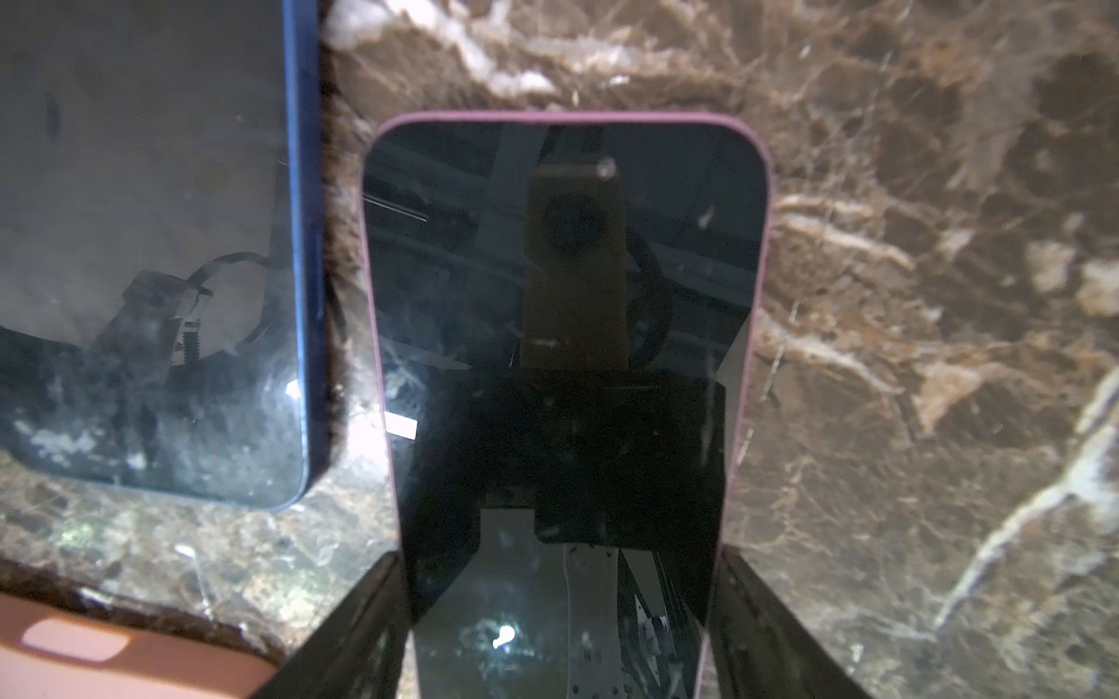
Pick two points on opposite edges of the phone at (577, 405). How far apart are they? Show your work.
Actual span ≈ 7.7 cm
Edges: (384, 405), (740, 405)
Span in pixels = 740 − 384 = 356 px
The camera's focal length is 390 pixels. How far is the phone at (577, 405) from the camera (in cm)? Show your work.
Distance from the camera = focal length × actual span / span in pixels = 390 × 7.7 / 356 = 8.4 cm
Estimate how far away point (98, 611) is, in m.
0.105
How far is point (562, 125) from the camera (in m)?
0.072
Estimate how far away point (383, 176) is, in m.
0.074
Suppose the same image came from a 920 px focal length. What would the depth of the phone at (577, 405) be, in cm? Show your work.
Distance from the camera = focal length × actual span / span in pixels = 920 × 7.7 / 356 = 19.9 cm
